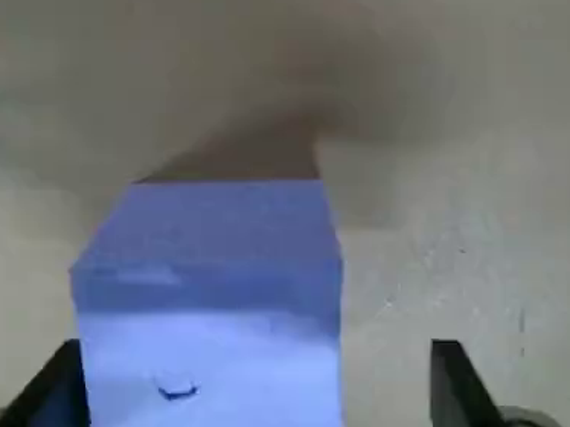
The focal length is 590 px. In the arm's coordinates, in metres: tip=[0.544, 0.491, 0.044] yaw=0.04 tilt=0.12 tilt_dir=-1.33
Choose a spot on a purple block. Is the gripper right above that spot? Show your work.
Purple block: at (215, 336)
Where the gripper would land: (268, 346)
Gap right in the picture ≈ -0.009 m
Gap up in the picture ≈ 0.019 m
Picture right, in the arm's axes = (cos(yaw), sin(yaw)) = (cos(0.04), sin(0.04)) = (0.999, 0.040)
Picture up, in the arm's axes = (-sin(yaw), cos(yaw)) = (-0.040, 0.999)
Move = gap right × picture right + gap up × picture up = -0.009 × (0.999, 0.040) + 0.019 × (-0.040, 0.999) = (-0.010, 0.019) m
New position = tip + move = (0.544, 0.491) + (-0.010, 0.019) = (0.534, 0.510) m
Distance to move = √((-0.010)² + 0.019²) = 0.021 m
Lined up (within 0.02 m)? 0.021 ≥ 0.02, so no
